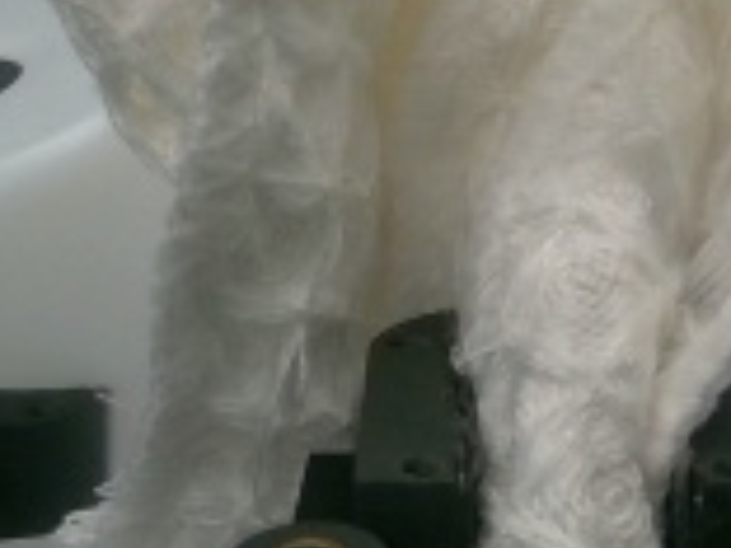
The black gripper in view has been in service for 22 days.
What's the distance to the point at [719, 110] from the camera position, in mm?
around 88 millimeters

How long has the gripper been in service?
22 days

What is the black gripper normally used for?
It is used for grasping and holding things.

please estimate depth for the point at [513, 531]
Report lengths in mm.
around 76 millimeters

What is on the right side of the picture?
Whitish fluffy material with swirls

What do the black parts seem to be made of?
They seem to be made of hard plastic or metal.

What's the camera depth reading for the point at pixel [470, 91], in mm?
around 93 millimeters

